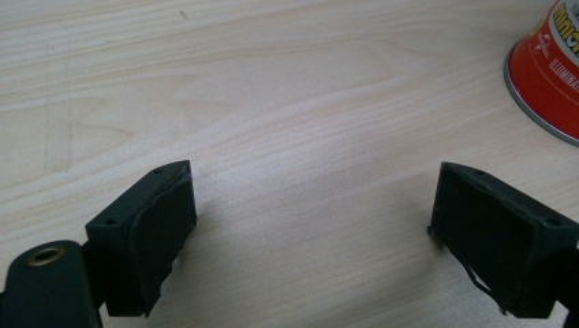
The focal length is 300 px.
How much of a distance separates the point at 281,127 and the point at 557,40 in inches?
4.31

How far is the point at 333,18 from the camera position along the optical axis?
15.6 cm

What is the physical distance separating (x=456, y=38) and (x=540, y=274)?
12.8 centimetres

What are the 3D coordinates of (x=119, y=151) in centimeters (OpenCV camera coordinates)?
(-6.8, -0.5, 11.8)

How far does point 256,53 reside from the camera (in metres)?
0.143

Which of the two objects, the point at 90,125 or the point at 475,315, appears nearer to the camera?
the point at 475,315

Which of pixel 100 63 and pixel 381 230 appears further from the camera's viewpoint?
pixel 100 63

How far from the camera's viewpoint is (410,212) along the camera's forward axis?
107 millimetres

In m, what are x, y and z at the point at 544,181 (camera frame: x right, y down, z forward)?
(0.097, 0.006, 0.112)

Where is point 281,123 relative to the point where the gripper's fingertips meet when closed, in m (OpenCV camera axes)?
(-0.013, -0.024, 0.011)

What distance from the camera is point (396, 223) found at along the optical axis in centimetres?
10.5

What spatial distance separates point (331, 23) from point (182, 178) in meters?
0.117

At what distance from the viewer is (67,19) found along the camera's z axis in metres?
0.155

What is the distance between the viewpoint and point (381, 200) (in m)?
0.109

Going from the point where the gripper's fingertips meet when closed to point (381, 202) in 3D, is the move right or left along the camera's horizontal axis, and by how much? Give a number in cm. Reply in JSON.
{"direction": "right", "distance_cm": 2.4}

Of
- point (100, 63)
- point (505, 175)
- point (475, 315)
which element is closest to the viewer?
point (475, 315)

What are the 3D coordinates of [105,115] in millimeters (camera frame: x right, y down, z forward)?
(-79, -21, 126)

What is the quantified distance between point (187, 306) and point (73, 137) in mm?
85

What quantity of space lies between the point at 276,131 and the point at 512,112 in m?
0.103

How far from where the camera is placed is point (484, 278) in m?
0.072

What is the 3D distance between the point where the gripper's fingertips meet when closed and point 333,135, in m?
0.022

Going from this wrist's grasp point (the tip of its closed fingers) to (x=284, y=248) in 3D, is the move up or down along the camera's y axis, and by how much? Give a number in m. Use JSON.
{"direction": "down", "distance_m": 0.021}

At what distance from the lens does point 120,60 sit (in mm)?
141

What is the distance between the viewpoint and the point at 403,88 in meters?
0.134

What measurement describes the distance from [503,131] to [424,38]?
0.060m

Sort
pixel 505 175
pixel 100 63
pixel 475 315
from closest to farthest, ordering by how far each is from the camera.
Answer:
pixel 475 315
pixel 505 175
pixel 100 63

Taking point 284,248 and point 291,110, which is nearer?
point 284,248
